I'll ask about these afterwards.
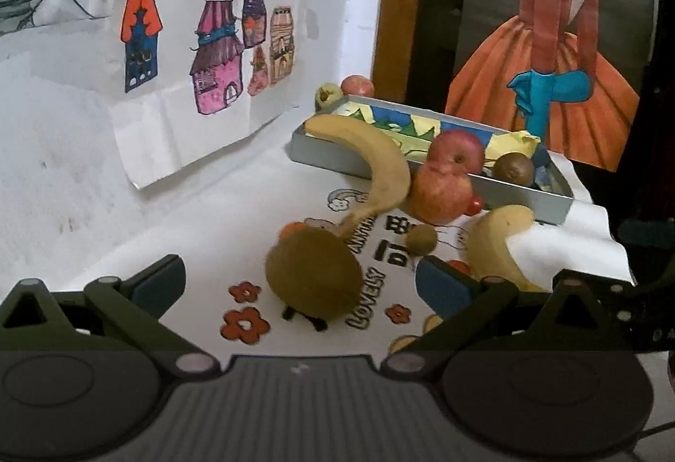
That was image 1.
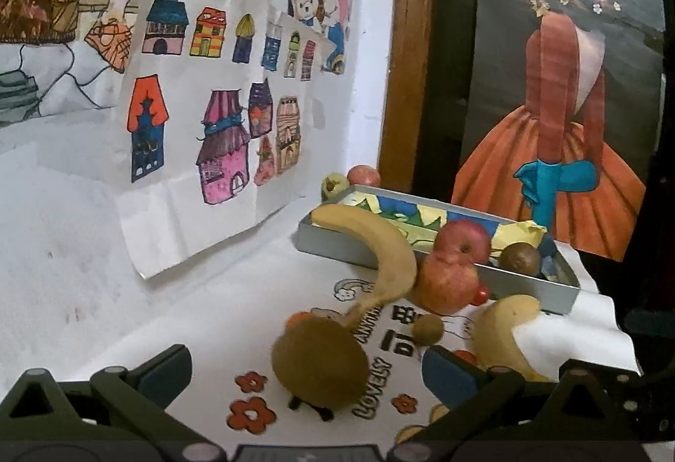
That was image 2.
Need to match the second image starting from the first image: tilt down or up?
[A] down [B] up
[B]
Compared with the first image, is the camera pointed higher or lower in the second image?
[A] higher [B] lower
[A]
